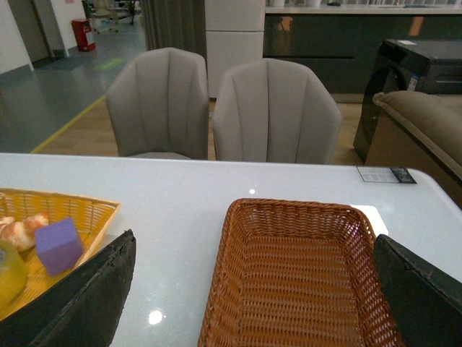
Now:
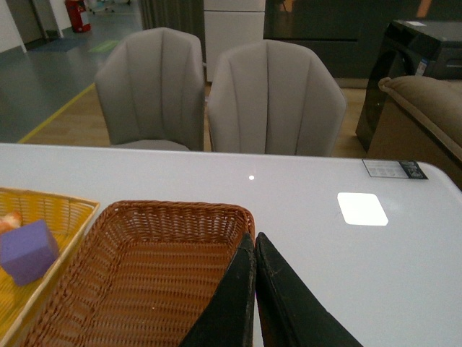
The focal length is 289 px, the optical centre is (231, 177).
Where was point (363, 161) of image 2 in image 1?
[357, 168]
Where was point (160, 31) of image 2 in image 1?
[167, 51]
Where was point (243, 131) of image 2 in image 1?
[246, 142]
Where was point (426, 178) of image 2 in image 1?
[415, 182]
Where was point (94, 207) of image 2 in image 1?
[115, 208]
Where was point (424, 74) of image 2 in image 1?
[415, 89]
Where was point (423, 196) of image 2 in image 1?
[413, 199]
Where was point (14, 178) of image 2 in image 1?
[37, 185]
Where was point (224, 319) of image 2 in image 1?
on the gripper
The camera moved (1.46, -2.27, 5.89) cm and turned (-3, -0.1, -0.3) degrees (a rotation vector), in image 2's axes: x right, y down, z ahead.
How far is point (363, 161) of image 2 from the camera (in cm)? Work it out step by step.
In image 1: (357, 168)
Lens distortion: small
Without the rotation = (357, 168) rotated by (3, 0.1, 0.3) degrees = (358, 153)
Disparity in y = 153 - 161 = -8 px, too small to triangulate
Depth by eye ~ 76.7 cm
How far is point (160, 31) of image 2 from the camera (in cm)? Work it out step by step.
In image 1: (167, 51)
Lens distortion: small
Without the rotation = (167, 51) rotated by (3, 0.1, 0.3) degrees = (167, 32)
Disparity in x = 167 - 160 = 7 px, too small to triangulate
Depth by eye ~ 105.7 cm
